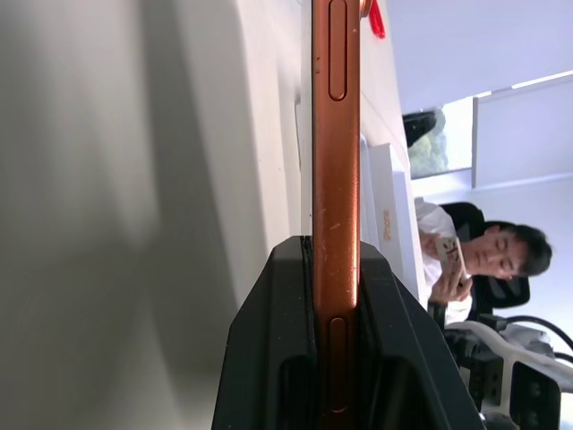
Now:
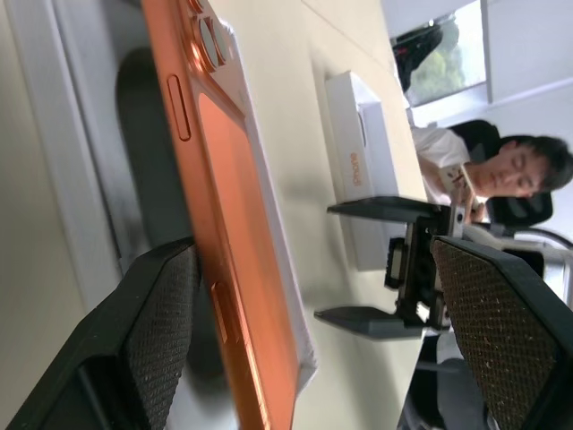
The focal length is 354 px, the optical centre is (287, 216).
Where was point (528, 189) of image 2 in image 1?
[509, 271]
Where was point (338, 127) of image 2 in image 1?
[375, 187]
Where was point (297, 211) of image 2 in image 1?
hidden
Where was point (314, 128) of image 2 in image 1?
hidden
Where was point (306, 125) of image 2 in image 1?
hidden
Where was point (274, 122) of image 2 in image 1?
hidden
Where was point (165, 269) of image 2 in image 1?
on the gripper
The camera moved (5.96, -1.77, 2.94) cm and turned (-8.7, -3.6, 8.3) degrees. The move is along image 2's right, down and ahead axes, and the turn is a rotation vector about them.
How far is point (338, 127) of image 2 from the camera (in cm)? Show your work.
In image 1: (375, 187)
Lens distortion: small
With the camera's turn undone = (375, 187) rotated by (8.7, 3.6, -8.3) degrees = (392, 116)
Shift in x = 392 − 338 = 54 px
Pixels from centre = 392 − 287 = 105 px
Depth = (focal length × move right − pixels from centre × move ahead) ÷ shift = (354 × 5.96 − 105 × 2.94) ÷ 54 = (2109.84 − 308.7) ÷ 54 = 1801.14 ÷ 54 = 33.4 cm
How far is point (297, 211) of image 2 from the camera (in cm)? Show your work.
In image 1: hidden, so can't triangulate
Depth ≈ 24.8 cm
